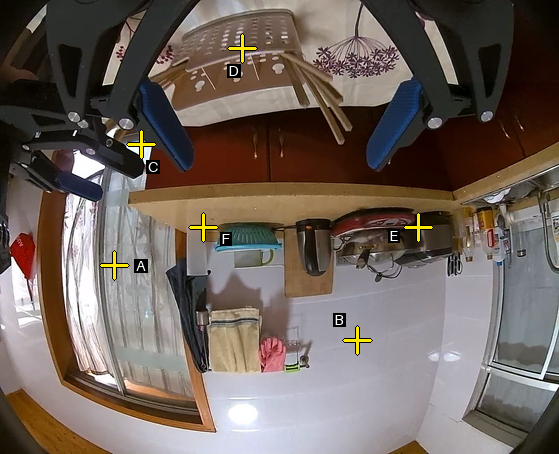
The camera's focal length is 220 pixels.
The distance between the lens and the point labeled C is 125.5 cm.
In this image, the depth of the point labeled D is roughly 17.5 cm.
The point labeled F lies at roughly 86.0 cm from the camera.
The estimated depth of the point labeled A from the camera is 115.3 cm.
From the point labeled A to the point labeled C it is 88.8 cm.
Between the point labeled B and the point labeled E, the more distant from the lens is the point labeled B.
